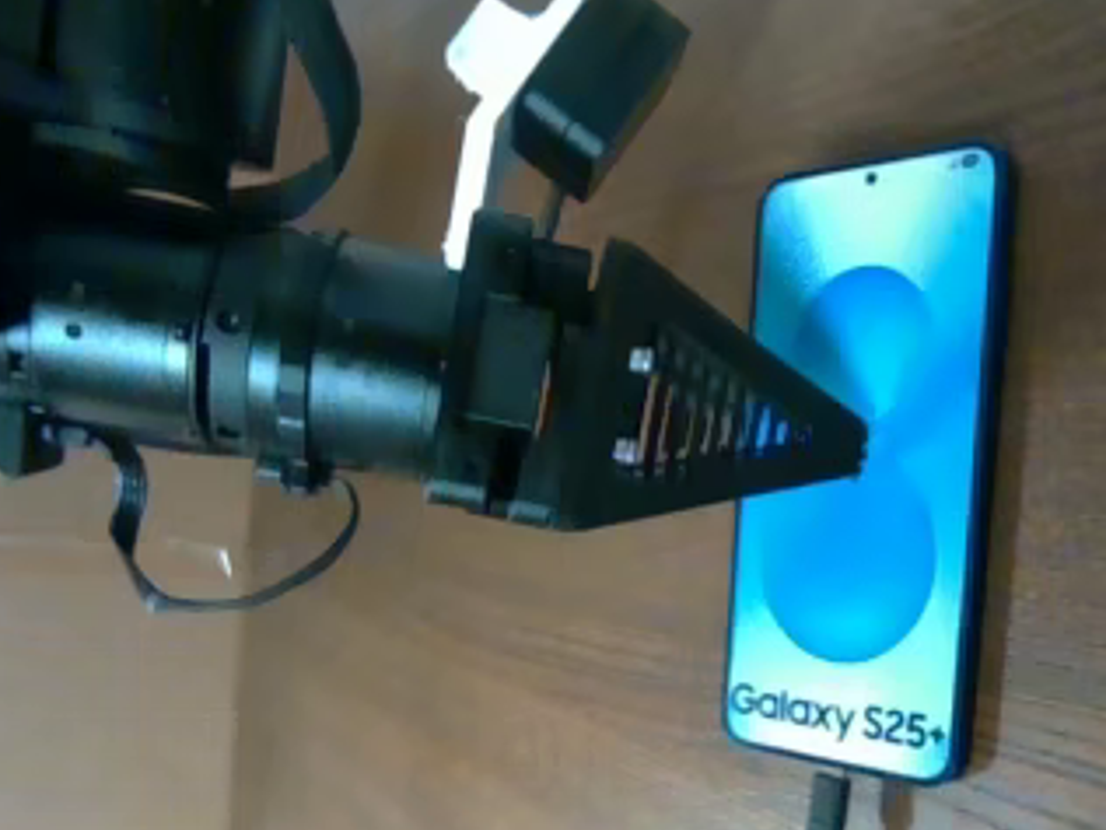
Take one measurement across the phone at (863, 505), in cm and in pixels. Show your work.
Actual span ≈ 16.0 cm
Endpoints: (844, 766), (889, 158)
Apparent span = √((889 − 844)² + (766 − 158)²) = 610 px
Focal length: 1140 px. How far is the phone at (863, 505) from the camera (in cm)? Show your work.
Distance from the camera = focal length × actual span / apparent span = 1140 × 16.0 / 610 = 29.9 cm
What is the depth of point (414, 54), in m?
0.621
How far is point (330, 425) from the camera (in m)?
0.254
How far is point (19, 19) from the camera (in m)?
0.229
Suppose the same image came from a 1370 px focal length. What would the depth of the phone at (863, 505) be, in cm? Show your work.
Distance from the camera = focal length × actual span / apparent span = 1370 × 16.0 / 610 = 35.9 cm
